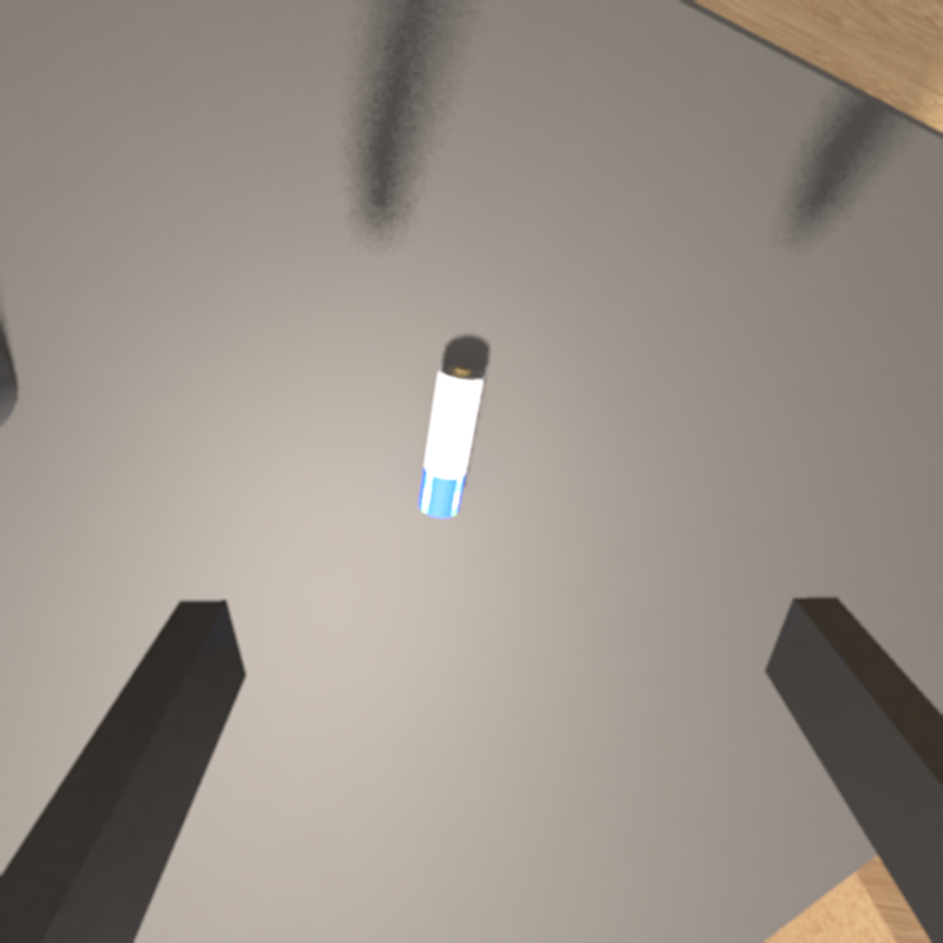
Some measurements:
Aiming the end effector at the point at <19, 243> requires, in the camera image, a move up.
Aligning the TCP with the battery at pixel <450, 438> requires a shift to the left.
The battery at pixel <450, 438> has a depth from the camera of 17 centimetres.
The Euclidean distance from the gripper fingertips to the point at <265, 500> is 13 centimetres.
